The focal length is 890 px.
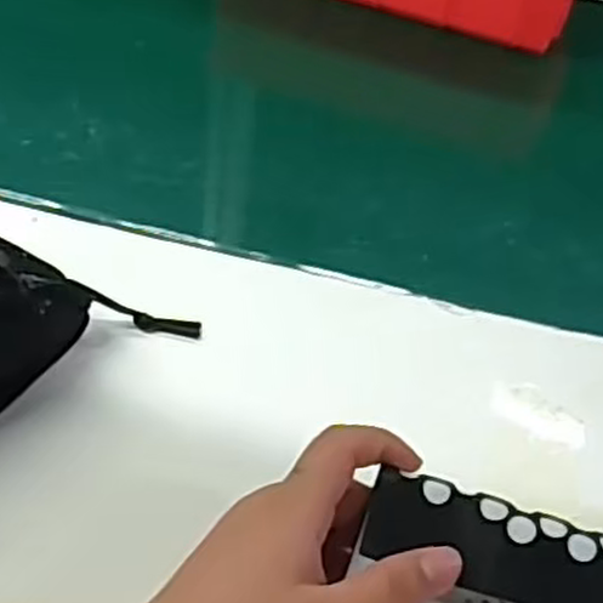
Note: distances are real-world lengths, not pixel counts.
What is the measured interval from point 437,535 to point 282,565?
0.059 metres

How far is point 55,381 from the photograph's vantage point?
41.8cm

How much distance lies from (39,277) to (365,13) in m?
0.396

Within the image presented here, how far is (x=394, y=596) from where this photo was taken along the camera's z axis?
29.3cm

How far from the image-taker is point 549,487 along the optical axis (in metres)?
0.404

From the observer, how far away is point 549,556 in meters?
0.312

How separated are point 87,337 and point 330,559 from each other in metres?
0.192

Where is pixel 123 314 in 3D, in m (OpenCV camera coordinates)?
(-0.090, 0.007, 0.448)

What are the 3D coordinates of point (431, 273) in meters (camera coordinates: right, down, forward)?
(0.073, -0.015, 0.504)

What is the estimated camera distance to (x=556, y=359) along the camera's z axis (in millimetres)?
459

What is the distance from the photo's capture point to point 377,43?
710mm

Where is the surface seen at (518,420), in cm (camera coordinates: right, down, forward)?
(10.5, 5.8, 43.1)

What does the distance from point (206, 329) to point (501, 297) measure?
16.4 cm

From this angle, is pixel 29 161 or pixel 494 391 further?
pixel 29 161

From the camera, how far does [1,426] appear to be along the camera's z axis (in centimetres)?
39.7

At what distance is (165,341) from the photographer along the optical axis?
0.443m

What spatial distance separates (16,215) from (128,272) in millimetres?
81

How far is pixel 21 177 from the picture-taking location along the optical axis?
530mm

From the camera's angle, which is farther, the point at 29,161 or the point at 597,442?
the point at 29,161

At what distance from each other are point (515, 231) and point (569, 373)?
4.42 inches
